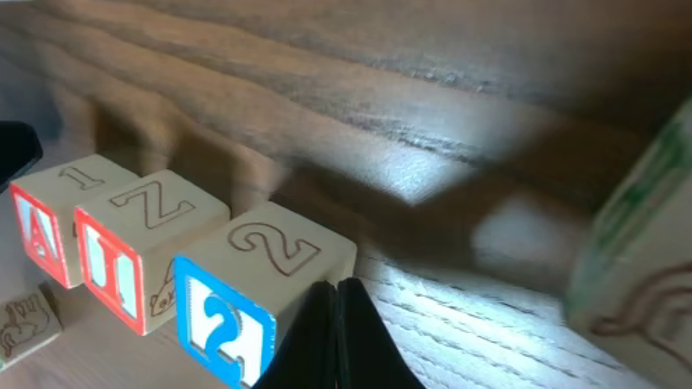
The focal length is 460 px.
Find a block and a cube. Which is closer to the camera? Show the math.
Block: at (248, 269), depth ≈ 9.5 cm
Cube: at (140, 221), depth ≈ 11.9 cm
Depths: 9.5 < 11.9
Closer to the camera: block
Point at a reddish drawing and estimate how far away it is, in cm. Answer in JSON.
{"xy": [288, 262], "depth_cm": 9.8}
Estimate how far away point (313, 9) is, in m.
0.10
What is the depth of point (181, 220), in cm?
12.2
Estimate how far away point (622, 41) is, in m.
0.07
